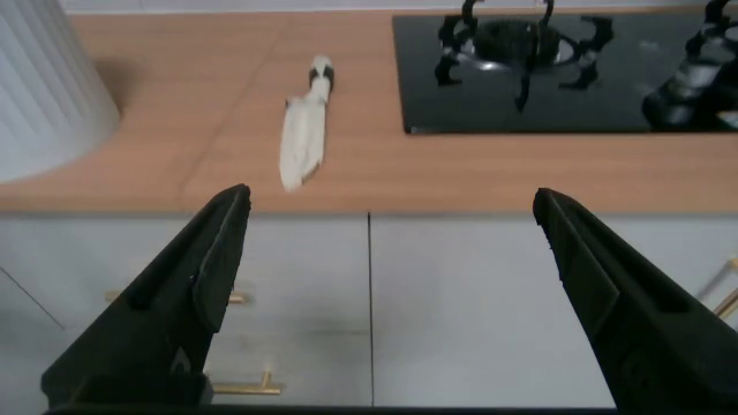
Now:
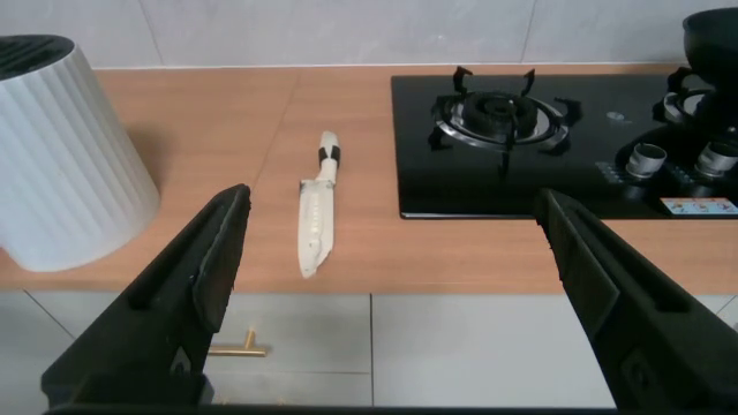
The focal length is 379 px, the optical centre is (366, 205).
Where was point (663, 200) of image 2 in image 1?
[717, 118]
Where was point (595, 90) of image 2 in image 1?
[621, 25]
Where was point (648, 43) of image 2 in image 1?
out of view
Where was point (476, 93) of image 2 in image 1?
[489, 22]
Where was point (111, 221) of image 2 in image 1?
[54, 132]
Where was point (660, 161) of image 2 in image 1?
[709, 79]
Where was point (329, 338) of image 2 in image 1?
[320, 292]
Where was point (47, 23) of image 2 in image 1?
out of view
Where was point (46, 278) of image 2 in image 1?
out of view
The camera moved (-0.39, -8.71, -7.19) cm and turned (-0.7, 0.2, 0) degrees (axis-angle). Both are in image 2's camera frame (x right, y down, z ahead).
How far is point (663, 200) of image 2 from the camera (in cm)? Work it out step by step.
In image 1: (717, 118)
Lens distortion: small
Corrected for the turn = (717, 118) rotated by (0.7, -0.2, 0) degrees = (716, 113)
Shift in y = 113 - 200 = -87 px
Pixels from centre = 113 - 205 = -92 px
Depth = (focal length * move down - pixels from centre * move ahead) / shift = (379 * (-8.71) - (-92) * (-7.19)) / (-87) = (-3301.09 - 661.48) / (-87) = -3962.57 / (-87) = 45.5 cm
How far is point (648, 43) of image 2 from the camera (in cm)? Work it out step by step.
In image 1: out of view, so can't triangulate
Estimated depth ~ 81.4 cm
